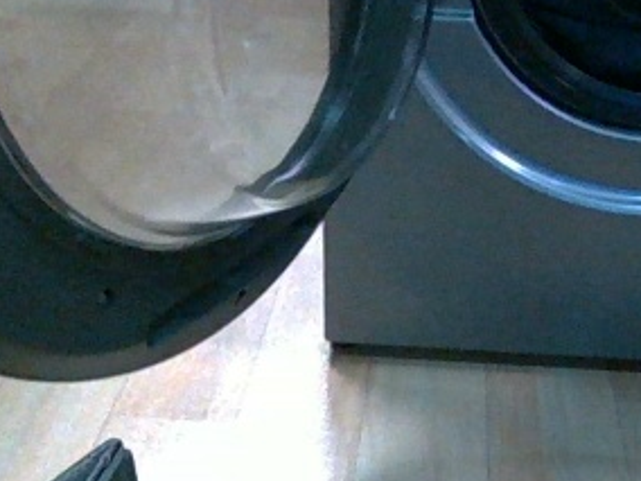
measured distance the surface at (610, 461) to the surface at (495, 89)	0.372 m
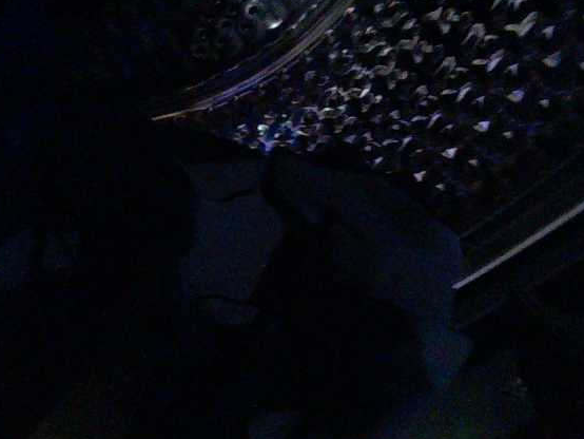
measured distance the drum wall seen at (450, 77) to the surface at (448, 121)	0.038 m
